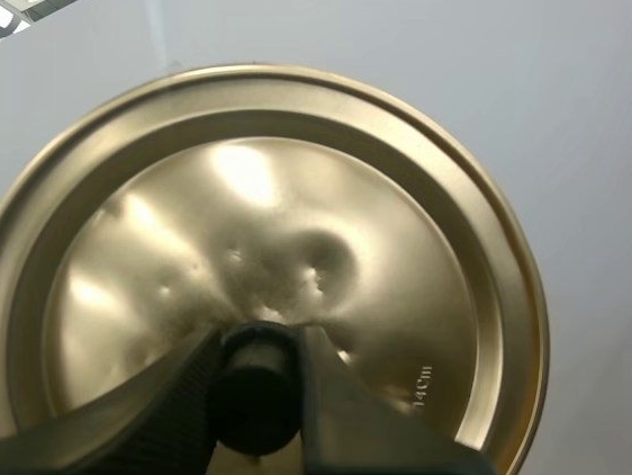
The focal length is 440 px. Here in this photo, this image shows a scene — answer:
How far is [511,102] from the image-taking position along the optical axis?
0.379m

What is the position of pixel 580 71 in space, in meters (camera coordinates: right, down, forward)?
(0.229, -0.144, 0.379)

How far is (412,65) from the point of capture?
1.225 feet

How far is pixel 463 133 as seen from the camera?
0.379 metres

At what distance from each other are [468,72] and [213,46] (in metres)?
0.219

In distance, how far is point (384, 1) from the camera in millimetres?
366

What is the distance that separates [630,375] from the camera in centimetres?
44.6

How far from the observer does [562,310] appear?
0.415 m

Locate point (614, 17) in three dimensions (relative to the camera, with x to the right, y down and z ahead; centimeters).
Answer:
(25.4, -18.8, 37.4)

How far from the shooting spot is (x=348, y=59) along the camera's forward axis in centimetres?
37.1

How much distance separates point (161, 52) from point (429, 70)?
228mm

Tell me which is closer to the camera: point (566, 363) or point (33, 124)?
point (33, 124)

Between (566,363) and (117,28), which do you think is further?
(566,363)

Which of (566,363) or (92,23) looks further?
(566,363)

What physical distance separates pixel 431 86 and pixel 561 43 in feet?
0.386

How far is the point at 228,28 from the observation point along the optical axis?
368mm

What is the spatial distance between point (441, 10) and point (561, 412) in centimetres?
40.1

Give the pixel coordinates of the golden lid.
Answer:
[276, 194]
